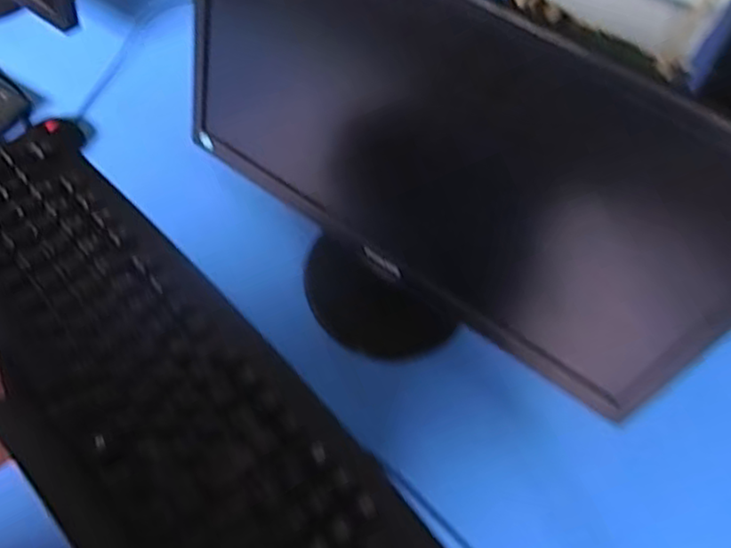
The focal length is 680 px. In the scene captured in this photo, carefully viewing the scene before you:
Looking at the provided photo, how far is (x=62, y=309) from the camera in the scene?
39.9 cm

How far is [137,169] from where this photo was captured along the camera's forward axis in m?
0.723

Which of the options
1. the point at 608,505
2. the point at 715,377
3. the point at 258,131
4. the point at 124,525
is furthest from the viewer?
the point at 258,131

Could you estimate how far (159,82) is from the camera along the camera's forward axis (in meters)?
0.774

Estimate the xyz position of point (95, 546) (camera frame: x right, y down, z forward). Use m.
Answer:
(-0.130, 0.128, 0.333)

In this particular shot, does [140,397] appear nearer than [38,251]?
Yes

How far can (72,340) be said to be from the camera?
38.6 cm

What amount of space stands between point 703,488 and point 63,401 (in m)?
0.560

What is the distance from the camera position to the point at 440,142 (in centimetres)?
85.4

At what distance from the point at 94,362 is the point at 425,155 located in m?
0.565

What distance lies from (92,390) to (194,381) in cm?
5.8

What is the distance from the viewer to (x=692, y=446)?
67.5 centimetres

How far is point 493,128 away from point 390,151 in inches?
5.10

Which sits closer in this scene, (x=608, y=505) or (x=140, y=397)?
(x=140, y=397)

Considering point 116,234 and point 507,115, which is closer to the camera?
point 116,234

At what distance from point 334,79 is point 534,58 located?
0.239 m

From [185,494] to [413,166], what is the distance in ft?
1.932

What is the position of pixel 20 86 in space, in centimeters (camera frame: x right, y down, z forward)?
(-40.8, -22.1, 75.8)

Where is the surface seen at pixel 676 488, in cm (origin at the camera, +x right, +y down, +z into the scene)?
(27.2, 18.6, 65.6)

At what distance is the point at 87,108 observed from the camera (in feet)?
2.494

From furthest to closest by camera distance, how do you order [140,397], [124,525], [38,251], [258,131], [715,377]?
[258,131]
[715,377]
[38,251]
[140,397]
[124,525]

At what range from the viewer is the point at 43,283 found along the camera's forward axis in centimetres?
40.5

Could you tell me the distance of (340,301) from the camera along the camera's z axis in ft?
2.259
